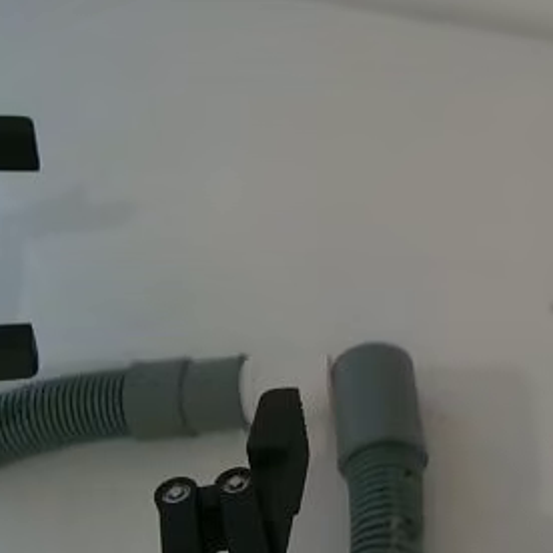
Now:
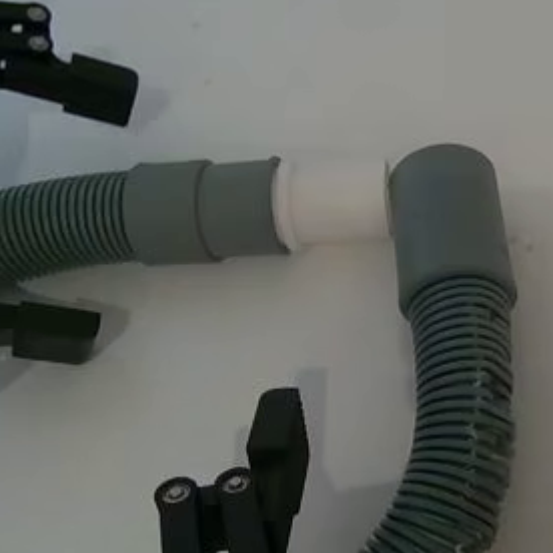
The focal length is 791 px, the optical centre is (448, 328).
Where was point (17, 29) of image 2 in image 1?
moved
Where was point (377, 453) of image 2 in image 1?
out of view
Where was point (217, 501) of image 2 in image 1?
on the gripper
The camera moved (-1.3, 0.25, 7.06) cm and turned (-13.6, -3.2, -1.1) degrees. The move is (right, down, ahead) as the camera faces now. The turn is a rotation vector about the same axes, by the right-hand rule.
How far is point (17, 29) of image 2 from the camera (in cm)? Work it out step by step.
Match in image 1: it moved, so can't triangulate
Depth by eye ≈ 19.5 cm
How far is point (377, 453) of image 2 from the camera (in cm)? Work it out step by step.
Match in image 1: out of view, so can't triangulate
Depth by eye ≈ 18.8 cm
